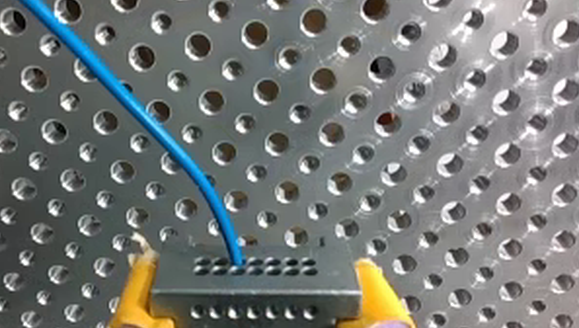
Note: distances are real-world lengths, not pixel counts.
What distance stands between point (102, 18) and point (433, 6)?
0.11m

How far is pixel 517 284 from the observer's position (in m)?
0.24

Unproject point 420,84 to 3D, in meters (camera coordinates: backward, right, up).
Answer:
(-0.209, 0.045, 0.027)

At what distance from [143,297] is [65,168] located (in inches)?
4.50

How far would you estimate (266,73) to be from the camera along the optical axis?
0.20 metres

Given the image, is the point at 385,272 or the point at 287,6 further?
the point at 385,272

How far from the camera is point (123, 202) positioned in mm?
224

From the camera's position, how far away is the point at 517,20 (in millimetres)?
200

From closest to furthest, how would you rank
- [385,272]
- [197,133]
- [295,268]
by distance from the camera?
[295,268] < [197,133] < [385,272]

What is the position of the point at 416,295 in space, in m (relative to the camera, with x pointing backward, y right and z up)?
(-0.243, 0.052, -0.054)

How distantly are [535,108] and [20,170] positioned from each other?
0.19 metres

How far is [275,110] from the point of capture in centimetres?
21.1

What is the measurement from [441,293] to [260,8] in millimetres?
134

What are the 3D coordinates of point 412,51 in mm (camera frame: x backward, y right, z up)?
(-204, 41, 38)

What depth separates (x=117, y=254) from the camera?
23.3cm

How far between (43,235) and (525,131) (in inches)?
7.41

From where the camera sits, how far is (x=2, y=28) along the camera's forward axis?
0.649 ft

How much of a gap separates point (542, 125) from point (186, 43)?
129mm

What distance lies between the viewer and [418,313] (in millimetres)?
246

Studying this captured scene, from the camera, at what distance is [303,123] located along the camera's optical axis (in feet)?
0.70

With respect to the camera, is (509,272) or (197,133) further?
(509,272)

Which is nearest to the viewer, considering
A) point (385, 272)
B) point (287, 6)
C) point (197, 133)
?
point (287, 6)

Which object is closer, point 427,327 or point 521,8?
point 521,8
